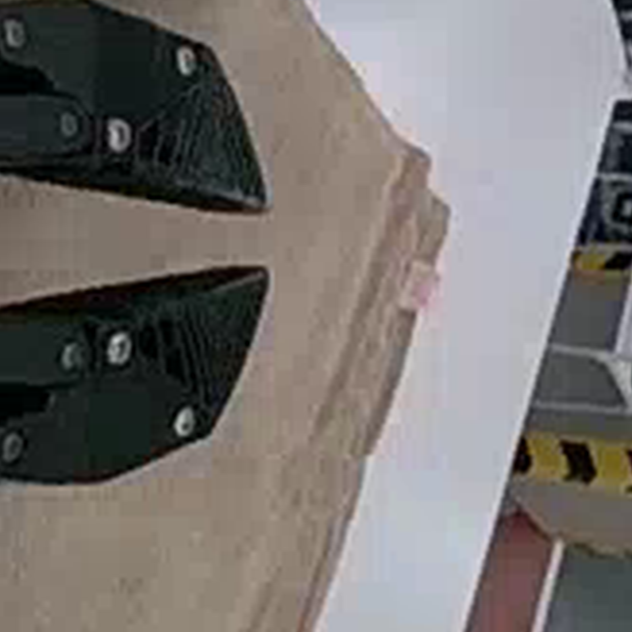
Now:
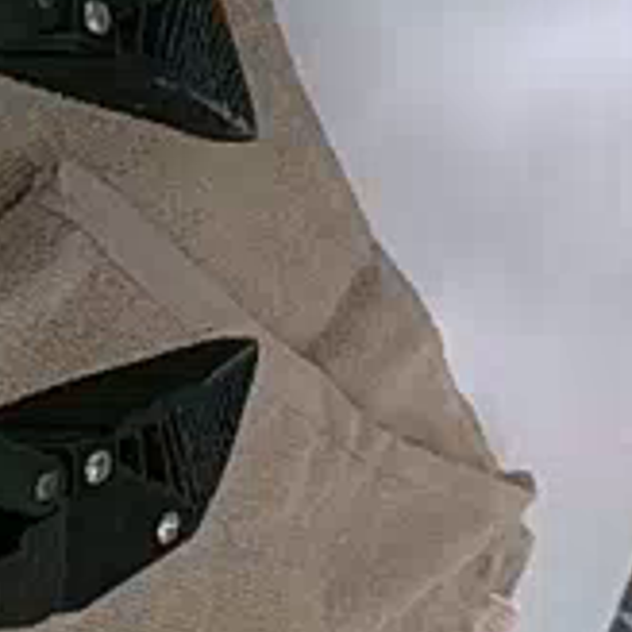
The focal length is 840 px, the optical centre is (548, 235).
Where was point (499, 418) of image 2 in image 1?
[382, 75]
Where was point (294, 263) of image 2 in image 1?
out of view
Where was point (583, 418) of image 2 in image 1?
[485, 89]
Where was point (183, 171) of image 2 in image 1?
out of view
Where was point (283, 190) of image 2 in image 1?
out of view
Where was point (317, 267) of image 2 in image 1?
out of view
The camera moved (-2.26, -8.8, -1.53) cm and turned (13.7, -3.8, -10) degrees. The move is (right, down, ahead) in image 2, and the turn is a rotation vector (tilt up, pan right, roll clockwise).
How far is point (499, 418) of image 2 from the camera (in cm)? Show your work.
Match in image 1: (382, 75)
Lens distortion: small
With the camera's turn undone = (382, 75) rotated by (-13.7, 3.8, 10) degrees = (454, 257)
Disparity in y = 257 - 418 = -161 px
Pixels from centre = 257 - 235 = 22 px
Depth = (focal length · move down - pixels from centre · move ahead) / disparity = (840 · (-8.8) - 22 · (-1.53)) / (-161) = (-7392 - (-33.66)) / (-161) = -7358.34 / (-161) = 45.7 cm
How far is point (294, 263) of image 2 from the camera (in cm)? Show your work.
Match in image 1: out of view, so can't triangulate
Depth by eye ≈ 30.2 cm
